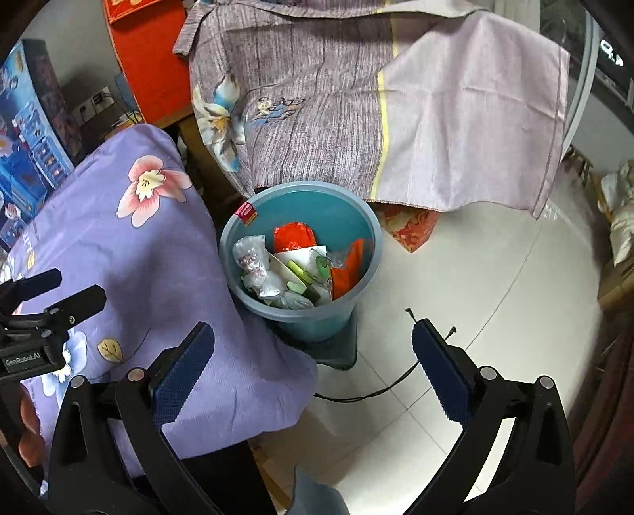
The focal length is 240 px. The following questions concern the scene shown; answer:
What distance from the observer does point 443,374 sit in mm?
73

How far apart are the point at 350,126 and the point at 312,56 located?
0.260 m

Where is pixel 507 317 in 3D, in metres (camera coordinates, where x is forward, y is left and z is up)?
(0.636, -0.682, -0.220)

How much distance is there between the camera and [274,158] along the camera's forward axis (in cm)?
39.9

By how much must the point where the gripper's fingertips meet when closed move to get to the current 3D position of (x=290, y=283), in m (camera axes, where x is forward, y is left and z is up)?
(0.211, 0.033, -0.005)

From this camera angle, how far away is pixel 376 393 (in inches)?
22.75

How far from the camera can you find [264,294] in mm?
320

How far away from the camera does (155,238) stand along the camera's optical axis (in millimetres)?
264

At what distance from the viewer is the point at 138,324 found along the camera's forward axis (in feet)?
0.673

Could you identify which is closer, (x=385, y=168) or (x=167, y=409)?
(x=167, y=409)

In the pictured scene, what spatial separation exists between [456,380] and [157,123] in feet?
2.465

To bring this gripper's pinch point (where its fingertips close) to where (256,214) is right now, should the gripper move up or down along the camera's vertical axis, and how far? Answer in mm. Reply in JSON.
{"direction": "up", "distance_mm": 105}

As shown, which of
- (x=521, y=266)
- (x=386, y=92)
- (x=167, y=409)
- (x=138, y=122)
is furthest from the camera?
(x=521, y=266)

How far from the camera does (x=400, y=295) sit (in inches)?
28.84

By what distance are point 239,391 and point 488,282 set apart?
88.6 centimetres

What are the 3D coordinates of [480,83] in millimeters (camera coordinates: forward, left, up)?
(275, -297, 305)

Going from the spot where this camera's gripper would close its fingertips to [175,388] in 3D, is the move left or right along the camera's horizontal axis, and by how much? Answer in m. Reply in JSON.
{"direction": "left", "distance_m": 0.050}

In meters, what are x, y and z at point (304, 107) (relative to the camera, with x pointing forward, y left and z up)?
(0.421, 0.018, 0.293)

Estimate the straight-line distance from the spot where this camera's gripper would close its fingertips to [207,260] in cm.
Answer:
19.1

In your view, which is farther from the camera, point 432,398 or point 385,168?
point 432,398

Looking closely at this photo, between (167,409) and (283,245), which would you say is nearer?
(167,409)

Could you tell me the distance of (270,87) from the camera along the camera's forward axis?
0.490m

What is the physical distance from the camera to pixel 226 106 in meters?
0.462

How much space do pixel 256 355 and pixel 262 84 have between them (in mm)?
598

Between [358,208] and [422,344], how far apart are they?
0.297 metres

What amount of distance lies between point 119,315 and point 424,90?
62.1 cm

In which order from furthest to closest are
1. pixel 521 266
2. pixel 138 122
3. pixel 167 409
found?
pixel 521 266 > pixel 138 122 > pixel 167 409
